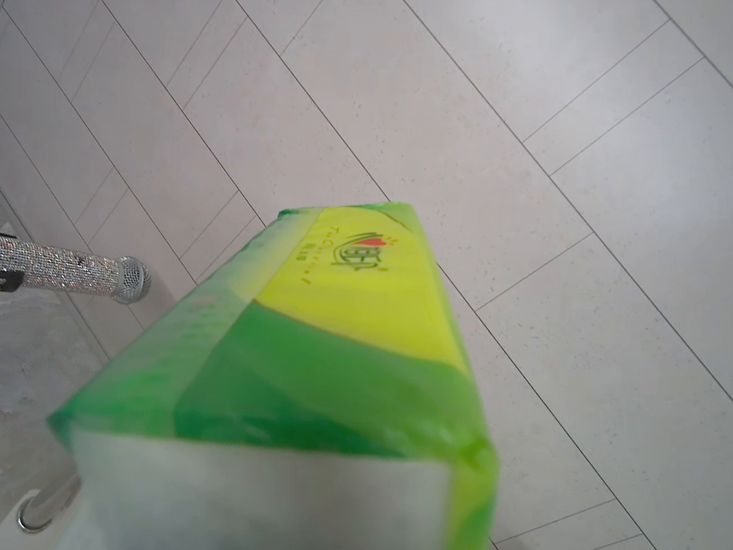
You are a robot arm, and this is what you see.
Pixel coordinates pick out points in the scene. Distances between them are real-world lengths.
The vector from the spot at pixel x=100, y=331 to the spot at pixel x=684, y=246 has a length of 28.2 inches.
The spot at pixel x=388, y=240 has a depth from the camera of 4.6 inches.
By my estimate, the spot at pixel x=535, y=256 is 15.5 inches from the camera.
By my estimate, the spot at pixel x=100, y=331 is 21.3 inches from the camera.
